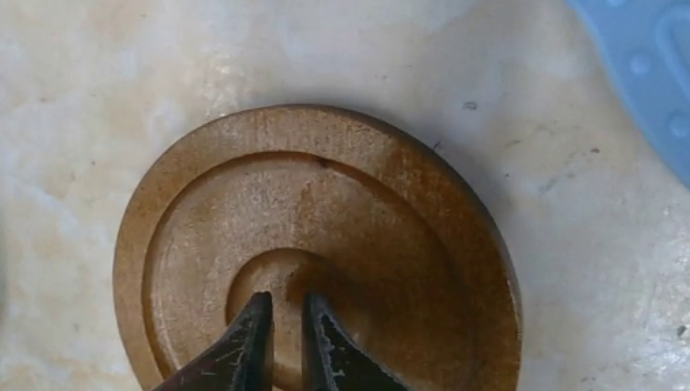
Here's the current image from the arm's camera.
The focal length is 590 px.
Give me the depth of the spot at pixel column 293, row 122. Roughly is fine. around 5 inches
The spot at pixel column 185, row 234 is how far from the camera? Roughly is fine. around 6 inches
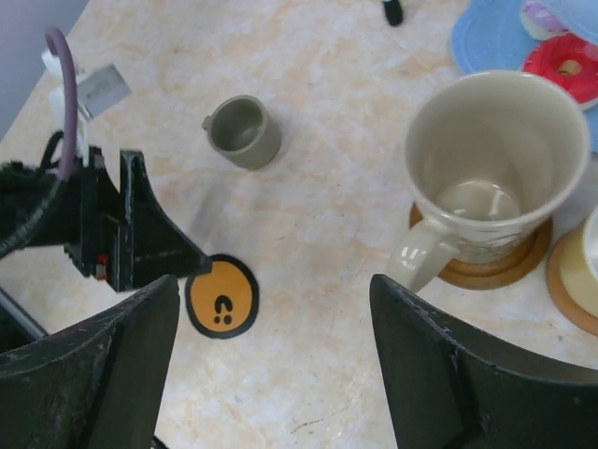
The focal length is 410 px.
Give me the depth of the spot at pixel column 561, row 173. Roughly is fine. around 9 inches
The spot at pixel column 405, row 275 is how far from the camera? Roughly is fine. around 9 inches
